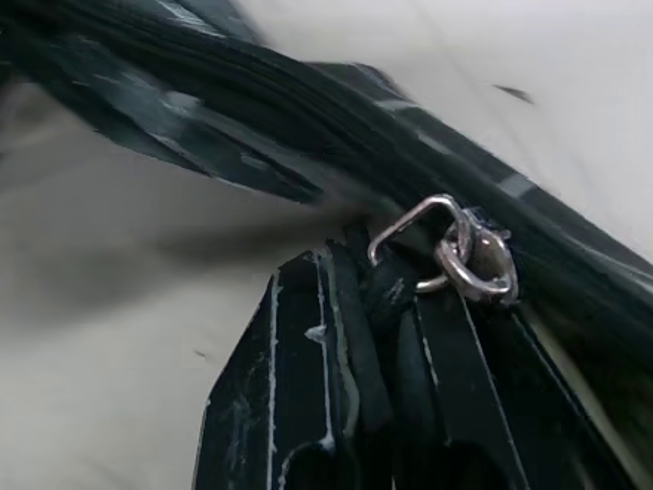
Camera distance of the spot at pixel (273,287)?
7.7 cm
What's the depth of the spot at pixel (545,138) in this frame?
21.3 cm
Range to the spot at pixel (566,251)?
8.0 cm
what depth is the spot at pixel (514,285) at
7.4 cm
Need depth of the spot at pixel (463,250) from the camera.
7.8 cm
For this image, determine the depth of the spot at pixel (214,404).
6.4 cm
